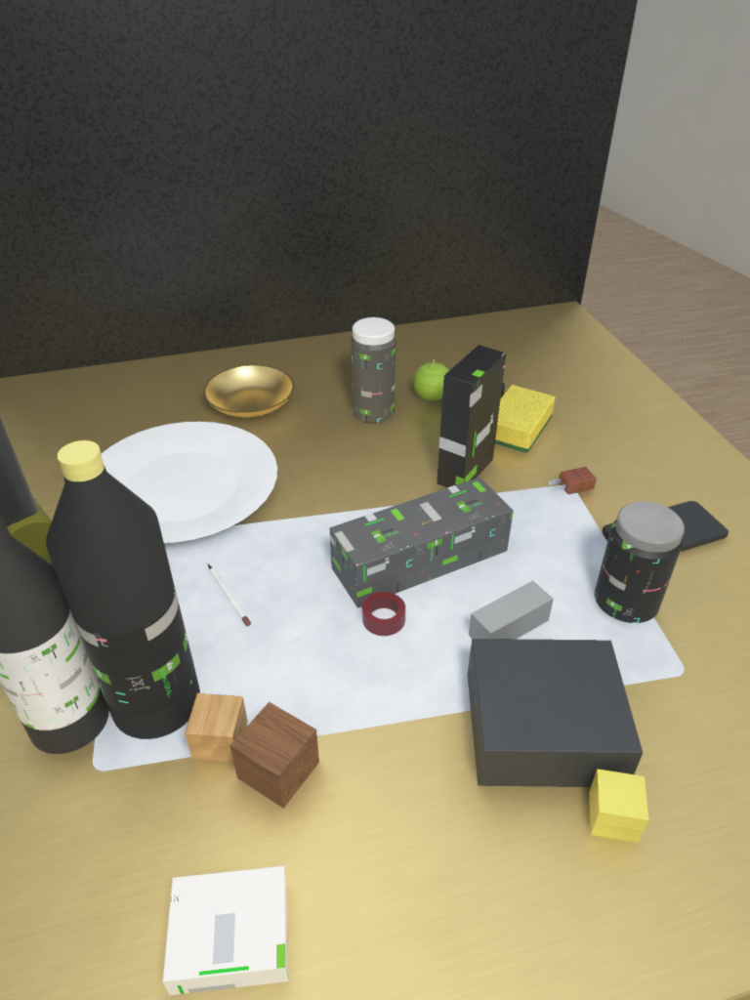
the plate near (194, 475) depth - 104.2 centimetres
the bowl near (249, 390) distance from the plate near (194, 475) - 22.3 centimetres
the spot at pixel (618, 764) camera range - 66.9 centimetres
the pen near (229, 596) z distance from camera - 86.6 centimetres
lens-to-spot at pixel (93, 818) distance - 67.4 centimetres
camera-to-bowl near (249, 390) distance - 120.8 centimetres
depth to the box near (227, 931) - 57.5 centimetres
